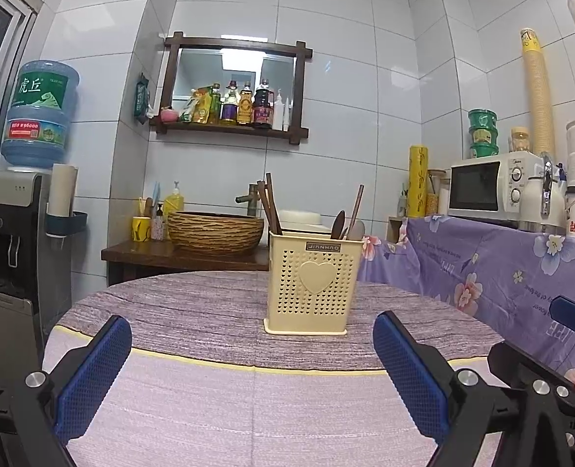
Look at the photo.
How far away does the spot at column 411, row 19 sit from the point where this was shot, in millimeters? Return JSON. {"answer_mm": 1503}
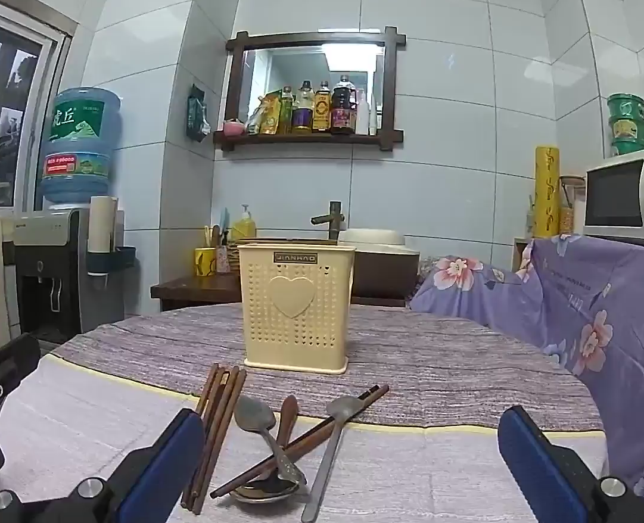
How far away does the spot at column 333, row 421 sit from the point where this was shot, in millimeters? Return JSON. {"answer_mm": 301}
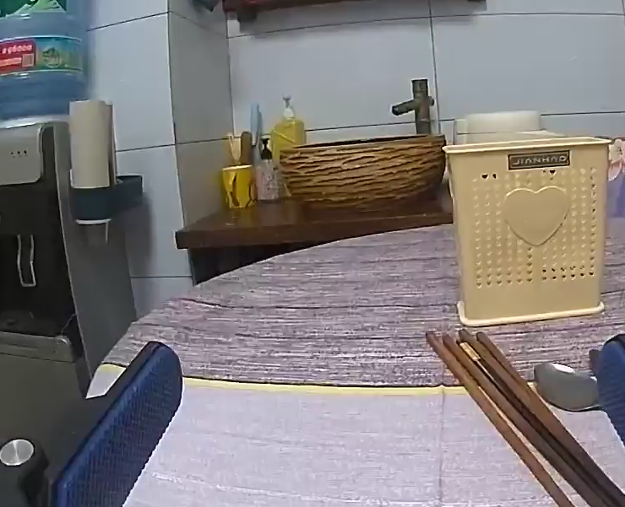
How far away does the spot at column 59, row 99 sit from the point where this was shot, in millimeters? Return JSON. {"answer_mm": 965}
